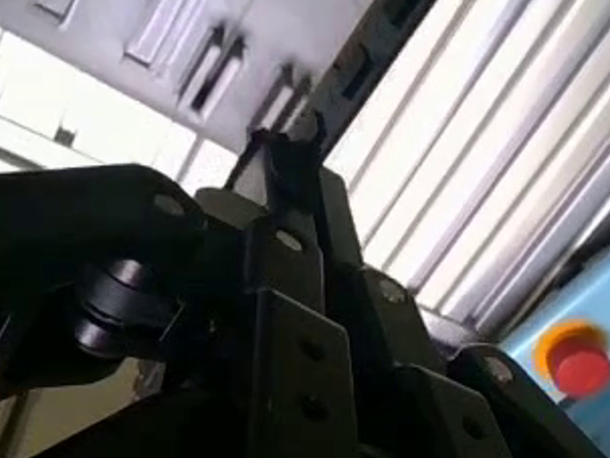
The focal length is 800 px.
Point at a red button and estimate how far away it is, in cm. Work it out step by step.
Location: (580, 366)
Opposite edges: (579, 335), (579, 396)
Size in pixels = 396 - 335 = 61 px
Physical size ≈ 3.0 cm
Distance from the camera = focal length * physical size / size in pixels = 800 * 3.0 / 61 = 39.3 cm
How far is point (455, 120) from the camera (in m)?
0.384
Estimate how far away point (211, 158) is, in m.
0.394
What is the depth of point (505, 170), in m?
0.396
